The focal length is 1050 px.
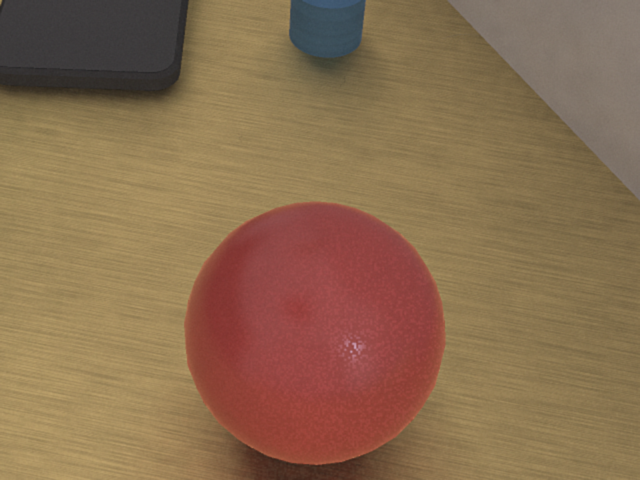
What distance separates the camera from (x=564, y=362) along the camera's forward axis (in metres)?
0.312

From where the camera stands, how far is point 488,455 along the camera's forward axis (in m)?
0.288

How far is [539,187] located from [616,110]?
37mm

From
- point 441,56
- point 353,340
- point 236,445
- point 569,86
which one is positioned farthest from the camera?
point 441,56

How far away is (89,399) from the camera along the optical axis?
0.959ft

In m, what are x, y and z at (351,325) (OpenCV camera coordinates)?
(0.007, 0.019, 0.239)

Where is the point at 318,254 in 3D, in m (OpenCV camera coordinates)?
(0.000, 0.003, 0.245)

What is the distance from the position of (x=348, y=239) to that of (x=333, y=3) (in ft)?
0.549

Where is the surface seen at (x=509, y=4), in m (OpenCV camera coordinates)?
(0.072, -0.089, 0.398)

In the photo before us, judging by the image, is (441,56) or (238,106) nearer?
(238,106)

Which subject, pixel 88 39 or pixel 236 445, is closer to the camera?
pixel 236 445

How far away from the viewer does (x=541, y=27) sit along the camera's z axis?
0.384 m

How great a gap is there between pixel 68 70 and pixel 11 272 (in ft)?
0.296

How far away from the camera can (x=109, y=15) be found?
402 mm

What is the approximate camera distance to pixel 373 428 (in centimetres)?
25.0

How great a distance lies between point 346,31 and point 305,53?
0.019 meters

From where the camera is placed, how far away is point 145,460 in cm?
28.0

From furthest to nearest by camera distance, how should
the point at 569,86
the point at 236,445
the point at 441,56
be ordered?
the point at 441,56 > the point at 569,86 > the point at 236,445

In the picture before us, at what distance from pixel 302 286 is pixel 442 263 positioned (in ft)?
0.343

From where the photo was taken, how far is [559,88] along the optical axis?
0.385 meters

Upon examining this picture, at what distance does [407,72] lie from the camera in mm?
403
